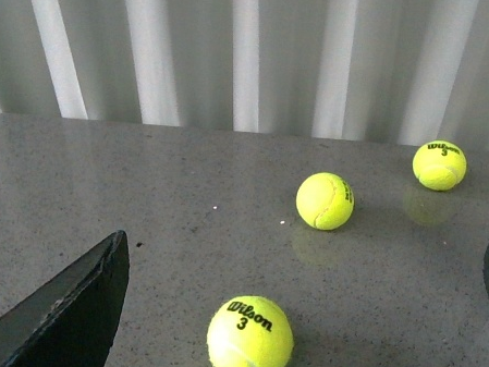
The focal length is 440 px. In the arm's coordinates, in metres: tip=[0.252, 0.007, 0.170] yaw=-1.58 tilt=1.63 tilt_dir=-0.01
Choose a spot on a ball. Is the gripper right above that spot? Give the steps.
Ball: pixel (249, 340)
Spot straight below the gripper: below the image
Gap right in the image ≈ -0.012 m
Gap up in the image ≈ 0.150 m
Image right, in the arm's axes = (cos(yaw), sin(yaw)) = (cos(-1.58), sin(-1.58)) = (-0.009, -1.000)
Image up, in the arm's axes = (-sin(yaw), cos(yaw)) = (1.000, -0.009)
Move = gap right × image right + gap up × image up = -0.012 × (-0.009, -1.000) + 0.150 × (1.000, -0.009) = (0.150, 0.011) m
Target = tip + move = (0.252, 0.007) + (0.150, 0.011) = (0.402, 0.018) m
Length of the move = √(0.150² + 0.011²) = 0.150 m
Lined up (within 0.02 m)? 0.150 ≥ 0.02, so no
